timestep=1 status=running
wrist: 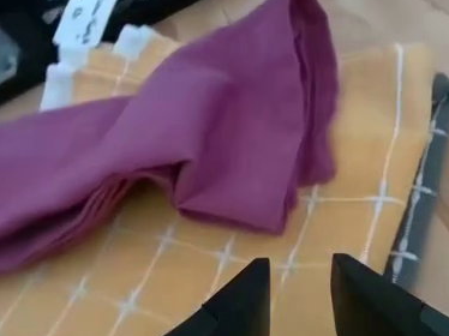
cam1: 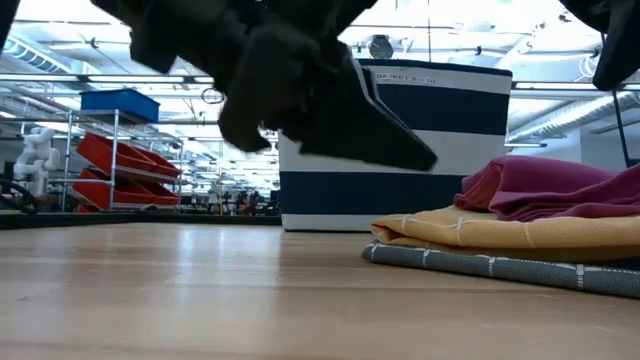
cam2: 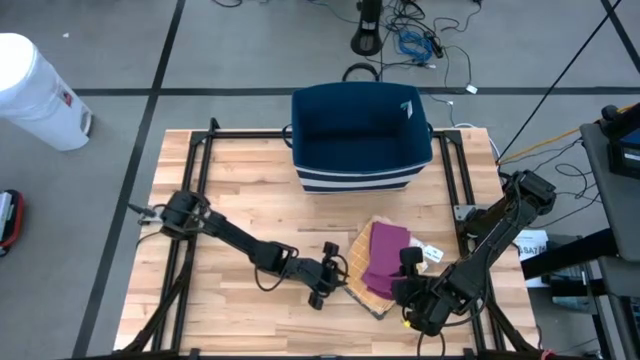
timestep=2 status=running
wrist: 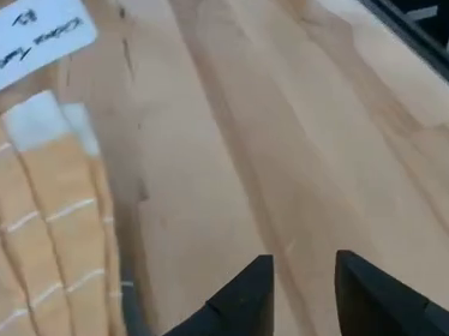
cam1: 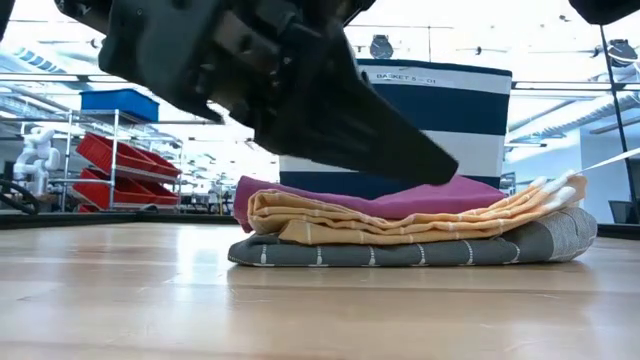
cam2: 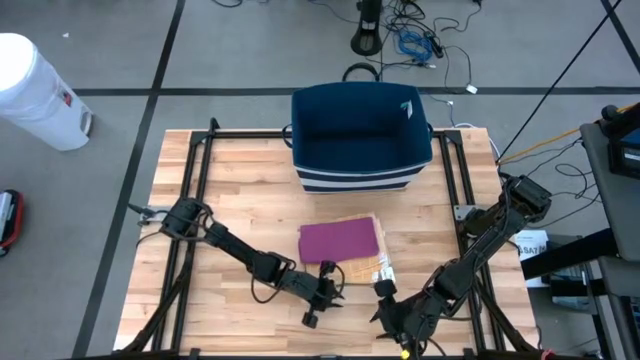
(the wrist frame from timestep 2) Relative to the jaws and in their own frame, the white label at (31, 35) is eleven centimetres left, seven centimetres up and seven centimetres forward.
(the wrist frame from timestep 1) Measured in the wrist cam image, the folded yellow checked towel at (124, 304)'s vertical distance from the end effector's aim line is four centimetres down.
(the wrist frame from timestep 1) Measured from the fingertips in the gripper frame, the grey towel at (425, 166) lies six centimetres right, one centimetre up and eight centimetres forward.
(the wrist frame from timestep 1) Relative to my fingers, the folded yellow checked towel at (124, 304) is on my left.
